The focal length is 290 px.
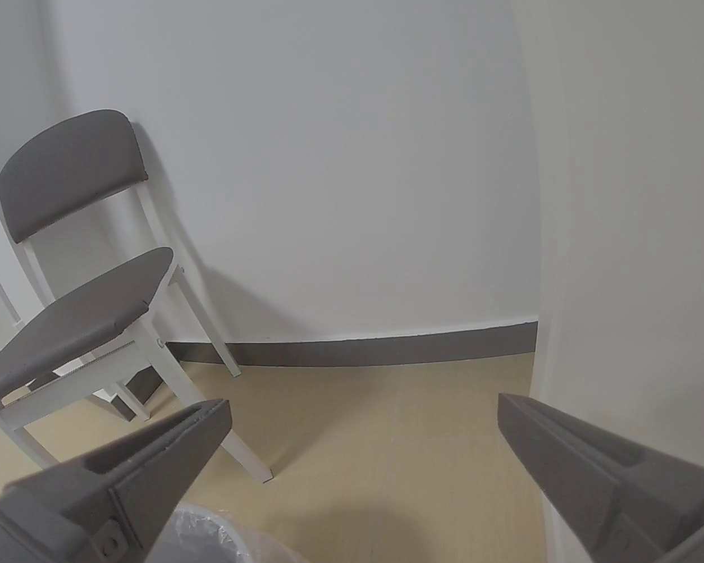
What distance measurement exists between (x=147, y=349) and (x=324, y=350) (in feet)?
1.471

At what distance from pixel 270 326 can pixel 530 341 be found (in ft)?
2.064

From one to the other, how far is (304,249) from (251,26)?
17.15 inches

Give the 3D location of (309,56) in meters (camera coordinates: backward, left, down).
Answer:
(-0.393, 0.073, -0.366)

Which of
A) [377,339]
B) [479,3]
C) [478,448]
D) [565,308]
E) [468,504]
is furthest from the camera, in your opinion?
[377,339]

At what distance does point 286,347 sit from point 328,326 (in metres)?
0.153

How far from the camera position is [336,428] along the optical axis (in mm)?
599

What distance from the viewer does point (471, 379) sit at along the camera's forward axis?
60.2 cm

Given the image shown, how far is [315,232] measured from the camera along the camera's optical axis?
1.860ft

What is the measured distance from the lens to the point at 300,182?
20.43 inches

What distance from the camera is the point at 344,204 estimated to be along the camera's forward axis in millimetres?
521

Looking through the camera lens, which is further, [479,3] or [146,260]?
[146,260]

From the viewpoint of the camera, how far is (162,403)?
0.790m

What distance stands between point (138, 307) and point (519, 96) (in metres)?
0.623

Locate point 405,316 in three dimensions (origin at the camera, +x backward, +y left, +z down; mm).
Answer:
(-625, -115, 76)

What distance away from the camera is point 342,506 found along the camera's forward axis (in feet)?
1.473

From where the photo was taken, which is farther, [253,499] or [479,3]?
[253,499]

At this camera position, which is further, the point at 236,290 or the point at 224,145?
the point at 236,290

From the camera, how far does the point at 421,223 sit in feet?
1.665

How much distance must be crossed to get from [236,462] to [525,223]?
0.765 m

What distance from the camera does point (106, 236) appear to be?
2.389 ft

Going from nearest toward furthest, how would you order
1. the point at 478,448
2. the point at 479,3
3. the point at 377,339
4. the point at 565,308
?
the point at 565,308, the point at 479,3, the point at 478,448, the point at 377,339

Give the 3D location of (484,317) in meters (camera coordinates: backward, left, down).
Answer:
(-0.582, -0.279, 0.080)
